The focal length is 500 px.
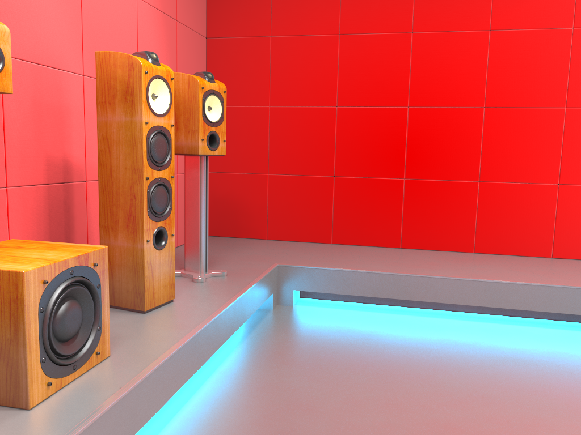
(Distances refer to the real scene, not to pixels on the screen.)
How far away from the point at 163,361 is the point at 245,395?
0.44m

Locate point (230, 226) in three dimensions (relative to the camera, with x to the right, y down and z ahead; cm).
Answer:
(-47, 7, 389)

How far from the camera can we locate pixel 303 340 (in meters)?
2.47

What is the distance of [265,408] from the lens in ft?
5.91

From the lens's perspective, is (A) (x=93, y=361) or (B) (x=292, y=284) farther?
(B) (x=292, y=284)

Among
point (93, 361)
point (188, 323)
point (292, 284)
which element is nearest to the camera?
point (93, 361)

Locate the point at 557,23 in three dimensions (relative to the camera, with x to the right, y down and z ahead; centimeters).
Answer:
(171, -125, 323)

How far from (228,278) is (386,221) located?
57.1 inches

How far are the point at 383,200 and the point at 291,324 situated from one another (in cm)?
133

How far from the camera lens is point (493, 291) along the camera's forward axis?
2.74m

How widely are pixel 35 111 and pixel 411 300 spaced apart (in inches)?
88.1

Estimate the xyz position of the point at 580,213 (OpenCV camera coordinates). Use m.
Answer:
(1.92, -0.03, 3.33)

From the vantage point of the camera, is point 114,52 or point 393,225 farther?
point 393,225

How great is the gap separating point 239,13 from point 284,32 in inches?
14.6

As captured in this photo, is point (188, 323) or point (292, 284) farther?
point (292, 284)

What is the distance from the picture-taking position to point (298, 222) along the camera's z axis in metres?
3.77

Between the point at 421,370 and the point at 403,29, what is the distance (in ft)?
7.68

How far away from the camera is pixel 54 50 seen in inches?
85.4

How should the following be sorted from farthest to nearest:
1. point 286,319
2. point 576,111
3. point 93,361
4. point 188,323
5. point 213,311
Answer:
point 576,111 → point 286,319 → point 213,311 → point 188,323 → point 93,361

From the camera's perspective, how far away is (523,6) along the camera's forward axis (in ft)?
10.7

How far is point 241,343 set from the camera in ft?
7.90

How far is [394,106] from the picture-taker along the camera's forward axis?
351 centimetres

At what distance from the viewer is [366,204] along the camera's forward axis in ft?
11.9
